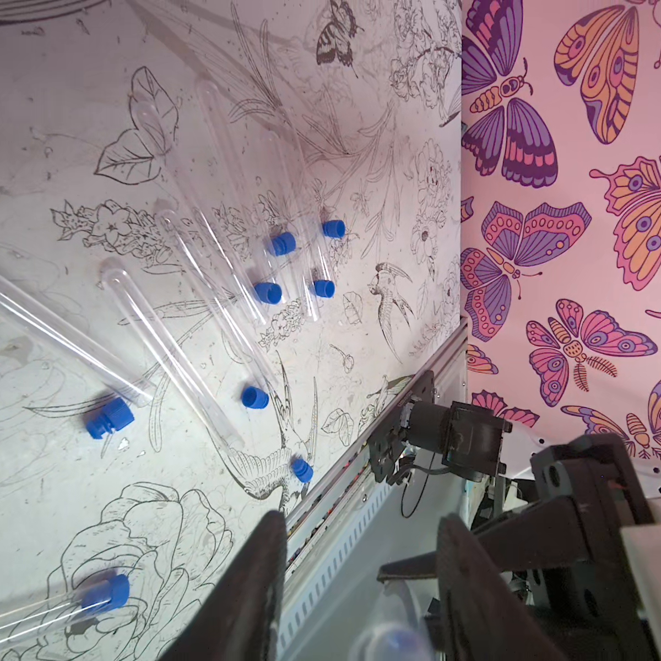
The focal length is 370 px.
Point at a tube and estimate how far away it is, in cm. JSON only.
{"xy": [117, 281], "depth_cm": 20.6}
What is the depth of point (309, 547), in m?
0.39
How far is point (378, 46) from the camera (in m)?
0.40
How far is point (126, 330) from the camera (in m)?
0.22
